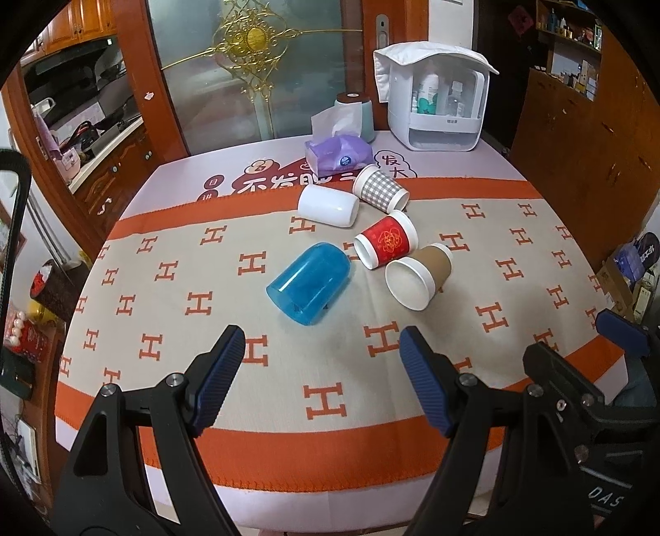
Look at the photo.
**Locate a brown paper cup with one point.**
418,276

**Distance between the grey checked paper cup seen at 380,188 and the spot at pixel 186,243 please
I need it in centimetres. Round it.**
Estimated: 41 cm.

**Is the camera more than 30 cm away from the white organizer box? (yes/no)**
yes

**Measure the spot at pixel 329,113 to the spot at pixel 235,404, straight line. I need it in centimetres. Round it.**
About 58 cm.

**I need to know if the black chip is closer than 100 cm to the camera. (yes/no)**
I don't see a black chip.

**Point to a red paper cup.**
386,239

